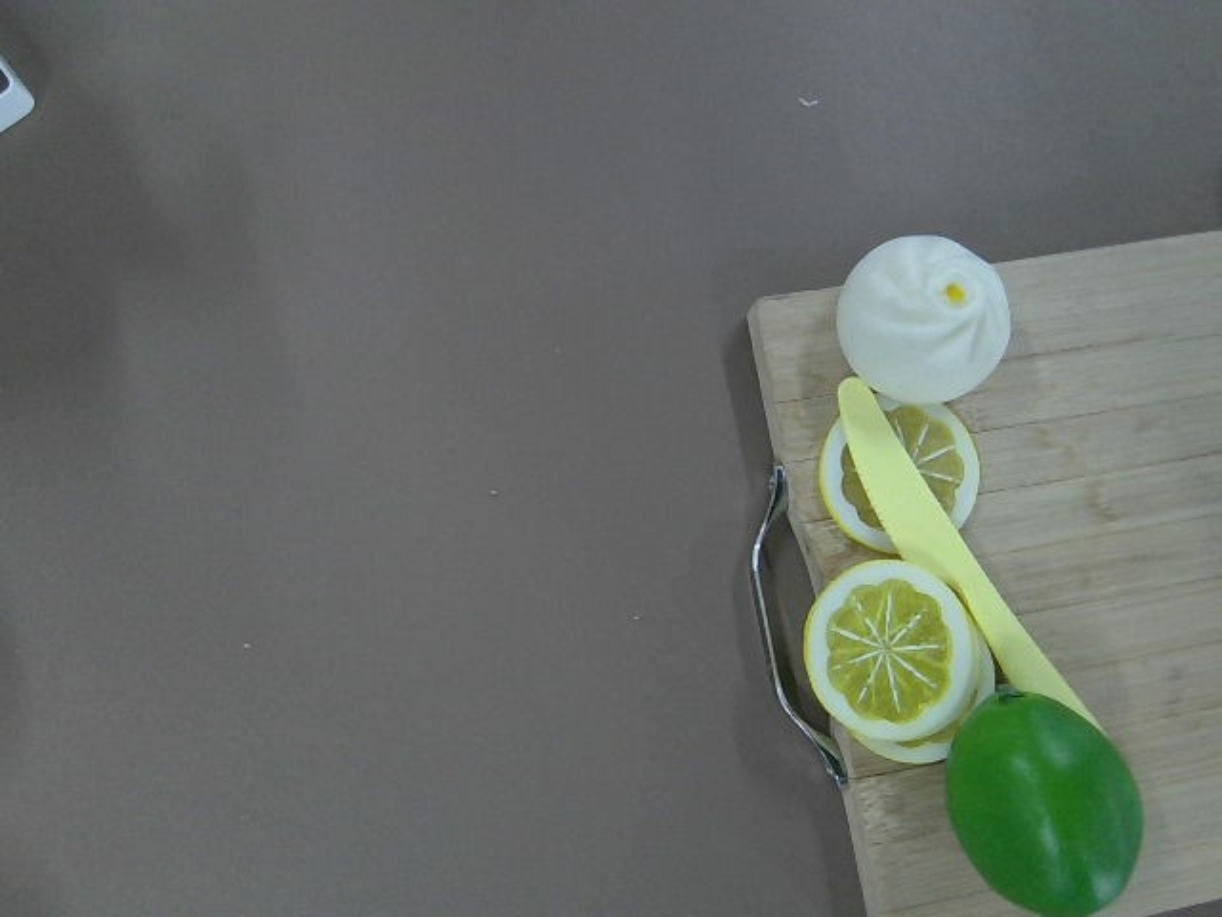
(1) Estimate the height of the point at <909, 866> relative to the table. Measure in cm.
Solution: 1.8 centimeters.
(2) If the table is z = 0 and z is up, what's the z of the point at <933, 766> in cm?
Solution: 1.8 centimeters.
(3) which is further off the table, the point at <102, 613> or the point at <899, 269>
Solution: The point at <899, 269>.
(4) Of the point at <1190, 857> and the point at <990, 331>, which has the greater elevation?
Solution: The point at <990, 331>.
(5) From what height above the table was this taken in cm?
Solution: 32.9 centimeters.
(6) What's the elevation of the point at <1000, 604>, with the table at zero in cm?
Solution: 2.6 centimeters.
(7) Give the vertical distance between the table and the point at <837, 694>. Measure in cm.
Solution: 3.3 centimeters.
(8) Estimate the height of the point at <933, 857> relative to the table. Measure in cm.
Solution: 1.8 centimeters.
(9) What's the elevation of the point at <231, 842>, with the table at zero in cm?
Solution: 0.0 centimeters.
